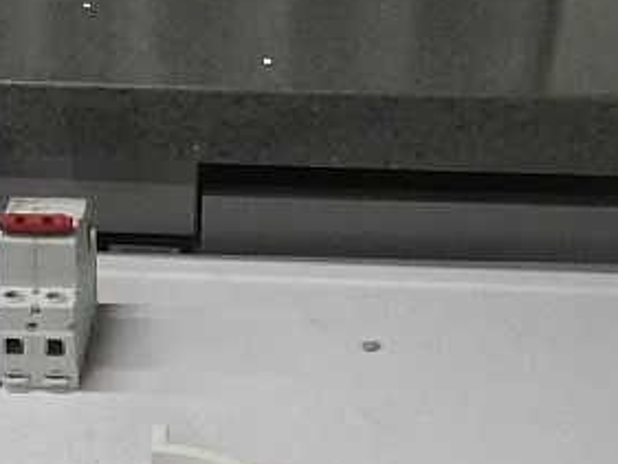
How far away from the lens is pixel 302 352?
49.2cm

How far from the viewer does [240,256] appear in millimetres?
576

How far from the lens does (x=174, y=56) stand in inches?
22.71

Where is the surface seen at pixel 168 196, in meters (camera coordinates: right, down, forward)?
(-0.074, -0.019, 0.565)

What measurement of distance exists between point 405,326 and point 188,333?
103 millimetres

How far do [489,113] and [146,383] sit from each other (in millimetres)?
214

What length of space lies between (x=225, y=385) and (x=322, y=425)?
0.048 meters

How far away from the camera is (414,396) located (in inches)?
18.32

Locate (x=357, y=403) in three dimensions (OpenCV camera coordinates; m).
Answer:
(0.020, 0.072, 0.459)

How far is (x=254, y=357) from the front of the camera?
486 millimetres

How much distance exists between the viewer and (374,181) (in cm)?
58.2

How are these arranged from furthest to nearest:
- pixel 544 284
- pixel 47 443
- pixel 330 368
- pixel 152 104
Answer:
1. pixel 544 284
2. pixel 152 104
3. pixel 330 368
4. pixel 47 443

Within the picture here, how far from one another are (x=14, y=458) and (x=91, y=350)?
0.083 m

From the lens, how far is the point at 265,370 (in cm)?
47.7

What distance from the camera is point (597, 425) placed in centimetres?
45.6

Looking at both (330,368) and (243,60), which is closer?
(330,368)

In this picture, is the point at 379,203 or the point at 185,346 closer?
the point at 185,346

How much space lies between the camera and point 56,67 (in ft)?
1.798

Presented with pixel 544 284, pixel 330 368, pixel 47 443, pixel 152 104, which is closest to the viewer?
pixel 47 443

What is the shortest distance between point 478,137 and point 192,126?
0.140m

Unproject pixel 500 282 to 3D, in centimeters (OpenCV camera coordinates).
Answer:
(9.6, 2.6, 56.5)

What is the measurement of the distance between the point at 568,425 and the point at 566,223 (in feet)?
0.506

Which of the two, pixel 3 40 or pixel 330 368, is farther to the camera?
pixel 3 40
